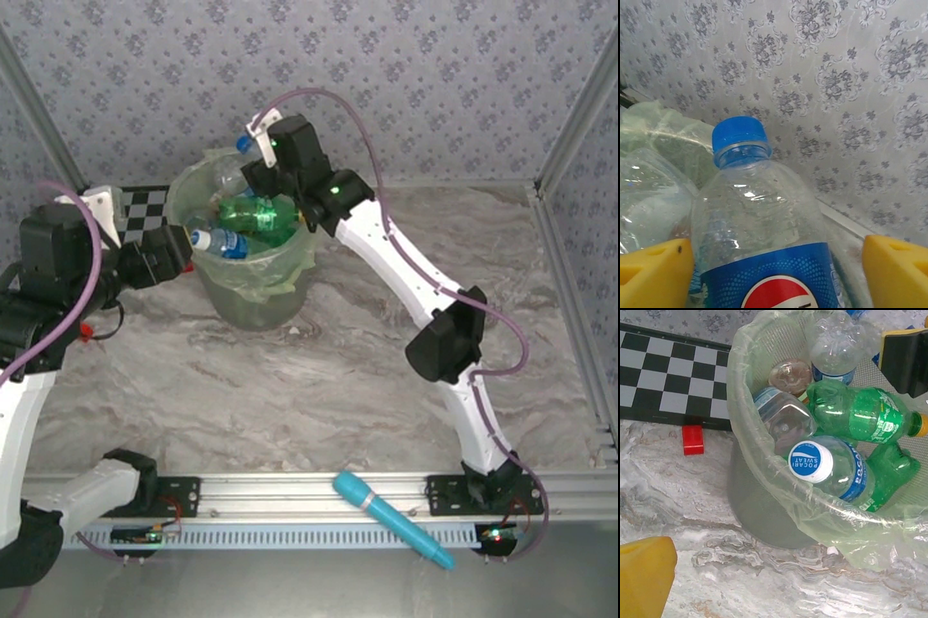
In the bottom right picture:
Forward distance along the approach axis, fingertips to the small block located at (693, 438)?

approximately 368 mm

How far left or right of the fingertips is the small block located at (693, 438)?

208 mm to the left

